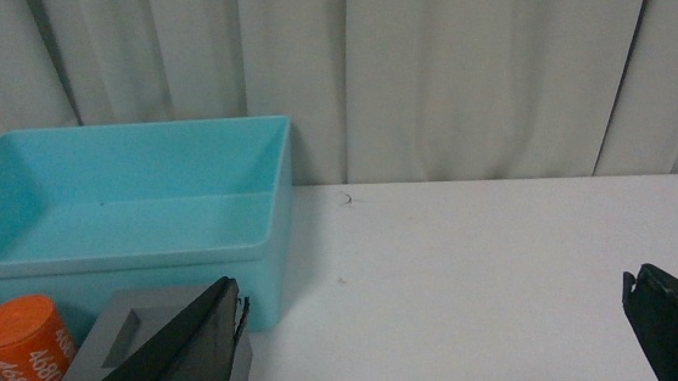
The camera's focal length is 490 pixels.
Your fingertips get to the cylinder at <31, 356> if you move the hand 240 mm left, 199 mm down and 141 mm forward.
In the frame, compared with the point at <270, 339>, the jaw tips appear higher.
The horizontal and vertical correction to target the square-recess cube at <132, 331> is 176 mm left and 190 mm down.
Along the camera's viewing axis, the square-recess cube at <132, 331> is 330 mm out.
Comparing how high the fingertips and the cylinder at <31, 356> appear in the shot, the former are higher.
